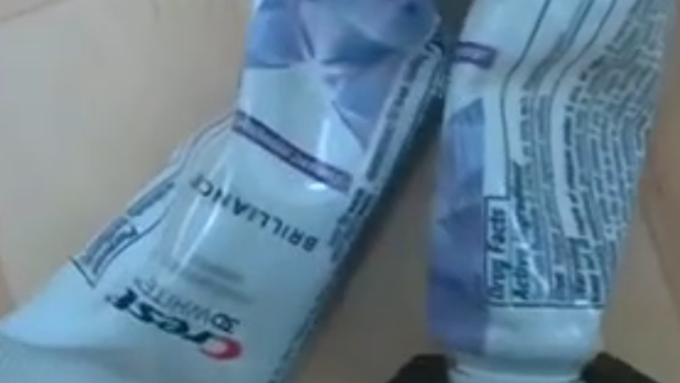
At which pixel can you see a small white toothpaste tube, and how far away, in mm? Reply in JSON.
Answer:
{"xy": [551, 131], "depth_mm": 90}

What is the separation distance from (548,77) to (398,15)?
1.9 centimetres

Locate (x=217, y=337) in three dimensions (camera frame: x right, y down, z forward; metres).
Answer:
(-0.015, 0.018, 0.099)

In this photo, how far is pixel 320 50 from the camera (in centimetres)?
9.7

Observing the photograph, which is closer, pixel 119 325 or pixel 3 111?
pixel 119 325

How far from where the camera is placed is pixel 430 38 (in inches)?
3.78

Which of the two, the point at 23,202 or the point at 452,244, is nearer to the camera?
the point at 452,244

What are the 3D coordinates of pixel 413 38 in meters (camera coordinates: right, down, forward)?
(0.009, -0.018, 0.096)

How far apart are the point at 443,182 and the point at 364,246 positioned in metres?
0.019

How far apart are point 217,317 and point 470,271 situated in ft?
0.103

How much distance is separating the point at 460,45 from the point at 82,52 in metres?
0.057

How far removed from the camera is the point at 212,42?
0.387 feet

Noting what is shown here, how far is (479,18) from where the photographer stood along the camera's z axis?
0.301 feet

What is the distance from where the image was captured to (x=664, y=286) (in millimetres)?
108

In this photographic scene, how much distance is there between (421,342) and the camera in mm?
111

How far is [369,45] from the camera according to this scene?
3.79 inches

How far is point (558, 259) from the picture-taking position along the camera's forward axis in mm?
88
